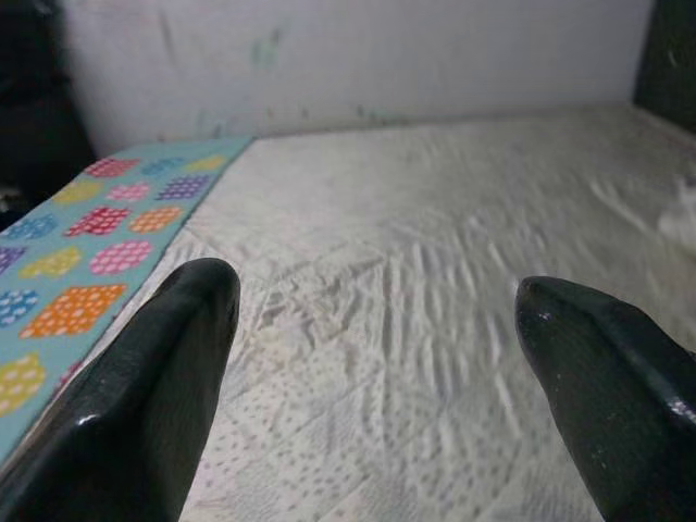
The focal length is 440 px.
The distance from the camera to the point at (446, 233) is 0.834 m.
Of the point at (422, 163) and the point at (544, 449), the one with the larger depth is the point at (422, 163).
In camera coordinates, the point at (81, 333) has a depth of 0.706 m.
The image puts the point at (508, 474) at a depth of 0.436 m.
Relative to the camera, the point at (647, 48) sits at a depth of 1.228 m.
As the crow flies, the point at (508, 474) to the point at (647, 48) is 1.306 m.
